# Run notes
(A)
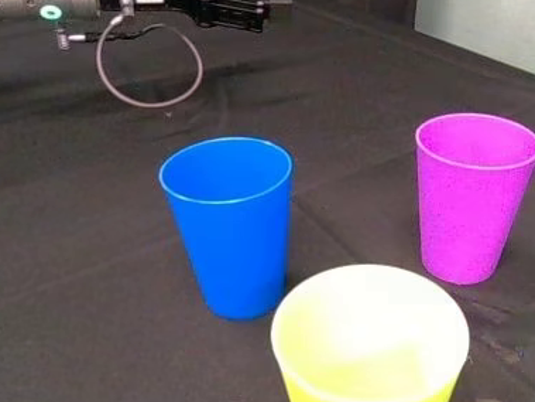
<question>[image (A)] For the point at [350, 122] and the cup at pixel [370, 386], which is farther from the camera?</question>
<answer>Probably the point at [350, 122].</answer>
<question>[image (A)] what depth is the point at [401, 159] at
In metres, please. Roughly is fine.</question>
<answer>I'd estimate 0.44 meters.</answer>
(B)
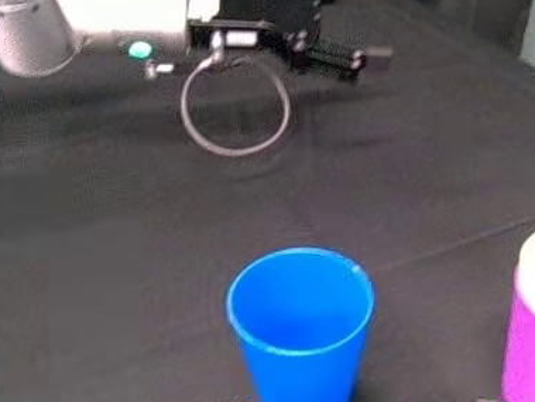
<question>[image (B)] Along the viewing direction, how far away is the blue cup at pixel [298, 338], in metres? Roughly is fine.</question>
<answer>It's 0.29 meters away.</answer>
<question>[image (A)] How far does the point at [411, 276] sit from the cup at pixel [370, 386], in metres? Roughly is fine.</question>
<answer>Best guess: 0.05 meters.</answer>
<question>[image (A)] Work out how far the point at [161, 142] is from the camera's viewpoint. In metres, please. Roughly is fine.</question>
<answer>Around 0.49 meters.</answer>
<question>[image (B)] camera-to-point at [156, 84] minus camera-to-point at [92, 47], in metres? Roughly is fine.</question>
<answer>Something like 0.21 meters.</answer>
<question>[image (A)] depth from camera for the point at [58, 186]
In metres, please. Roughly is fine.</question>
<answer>Around 0.44 meters.</answer>
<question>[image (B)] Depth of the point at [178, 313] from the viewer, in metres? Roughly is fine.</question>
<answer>Depth: 0.35 meters.</answer>
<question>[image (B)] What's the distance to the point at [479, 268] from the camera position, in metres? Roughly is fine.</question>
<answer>It's 0.36 meters away.</answer>
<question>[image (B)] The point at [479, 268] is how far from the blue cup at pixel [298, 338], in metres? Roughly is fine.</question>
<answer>My estimate is 0.15 meters.</answer>
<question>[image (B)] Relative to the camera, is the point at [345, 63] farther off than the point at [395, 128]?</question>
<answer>nope</answer>
